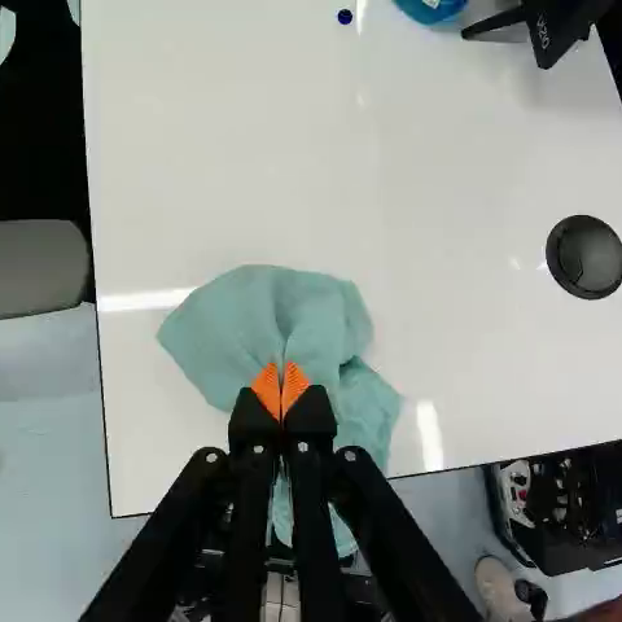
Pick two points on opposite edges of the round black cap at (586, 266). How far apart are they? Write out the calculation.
True span ≈ 8.8 cm
Edges: (586, 215), (586, 298)
Span in the image = 298 − 215 = 83 px
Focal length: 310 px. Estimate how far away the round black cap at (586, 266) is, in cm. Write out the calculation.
Depth = focal length × true span ÷ span in the image = 310 × 8.8 ÷ 83 = 32.9 cm
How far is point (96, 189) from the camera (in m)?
0.317
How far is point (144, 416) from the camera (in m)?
0.295
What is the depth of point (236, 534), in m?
0.095
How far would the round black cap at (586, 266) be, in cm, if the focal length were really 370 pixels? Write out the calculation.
Depth = focal length × true span ÷ span in the image = 370 × 8.8 ÷ 83 = 39.2 cm
